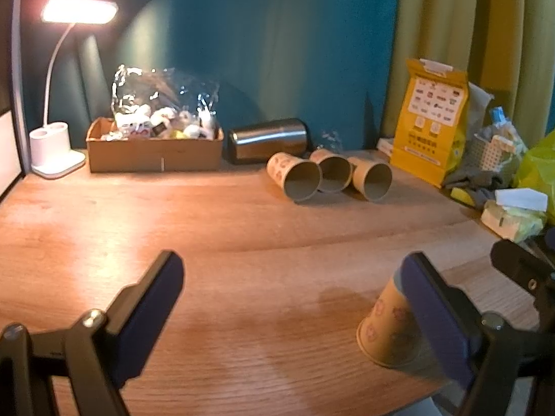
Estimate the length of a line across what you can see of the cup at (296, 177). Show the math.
True span ≈ 9.8 cm
Edges: (267, 163), (317, 188)
Apparent span = √((317 - 267)² + (188 - 163)²) = 56 px
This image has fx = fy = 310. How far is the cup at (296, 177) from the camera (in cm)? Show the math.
Distance from the camera = focal length · true span / apparent span = 310 · 9.8 / 56 = 54.2 cm
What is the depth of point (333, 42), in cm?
66.0
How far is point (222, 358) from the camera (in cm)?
24.2
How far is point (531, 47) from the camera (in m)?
0.676
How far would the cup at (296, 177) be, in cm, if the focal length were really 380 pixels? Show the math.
Distance from the camera = focal length · true span / apparent span = 380 · 9.8 / 56 = 66.5 cm
